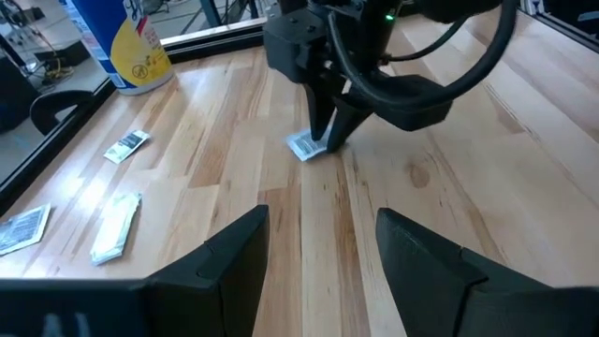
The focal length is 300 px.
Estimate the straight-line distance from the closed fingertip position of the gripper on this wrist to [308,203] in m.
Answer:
0.170

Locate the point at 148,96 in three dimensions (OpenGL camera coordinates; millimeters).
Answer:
(-265, 129, -521)

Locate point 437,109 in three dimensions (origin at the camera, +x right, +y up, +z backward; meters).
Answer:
(0.099, 0.045, -0.221)

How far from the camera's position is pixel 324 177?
299mm

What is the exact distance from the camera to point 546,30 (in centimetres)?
41.9

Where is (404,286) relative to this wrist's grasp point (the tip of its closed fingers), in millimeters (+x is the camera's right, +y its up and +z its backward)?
(19, -14, 24)

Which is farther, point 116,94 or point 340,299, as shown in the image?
point 116,94

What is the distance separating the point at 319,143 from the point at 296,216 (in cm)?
9.6

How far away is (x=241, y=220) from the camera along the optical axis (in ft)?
0.297

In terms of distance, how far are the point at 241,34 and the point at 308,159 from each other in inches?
16.85

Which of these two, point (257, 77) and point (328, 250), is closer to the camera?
point (328, 250)

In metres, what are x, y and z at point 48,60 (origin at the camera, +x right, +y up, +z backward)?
(-2.679, 1.172, -3.169)

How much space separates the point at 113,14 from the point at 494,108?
532 mm

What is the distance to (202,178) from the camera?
0.335 metres

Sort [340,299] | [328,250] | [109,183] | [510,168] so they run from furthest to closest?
[109,183]
[510,168]
[328,250]
[340,299]

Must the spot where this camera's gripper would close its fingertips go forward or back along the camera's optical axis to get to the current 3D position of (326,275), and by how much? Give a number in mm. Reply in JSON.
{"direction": "forward", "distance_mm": 115}

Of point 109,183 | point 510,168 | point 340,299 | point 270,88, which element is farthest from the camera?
point 270,88

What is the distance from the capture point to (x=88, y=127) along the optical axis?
48.2cm

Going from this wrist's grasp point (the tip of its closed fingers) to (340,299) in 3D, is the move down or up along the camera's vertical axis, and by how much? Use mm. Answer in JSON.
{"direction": "down", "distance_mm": 70}

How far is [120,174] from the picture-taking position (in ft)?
1.214

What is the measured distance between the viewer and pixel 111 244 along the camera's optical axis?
28.2 cm

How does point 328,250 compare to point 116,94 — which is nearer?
point 328,250

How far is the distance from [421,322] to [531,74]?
0.397 metres

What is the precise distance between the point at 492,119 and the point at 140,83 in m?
0.529

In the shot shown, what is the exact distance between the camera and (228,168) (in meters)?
0.338

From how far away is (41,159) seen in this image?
41.6cm

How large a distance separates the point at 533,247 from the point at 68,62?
425.0 centimetres
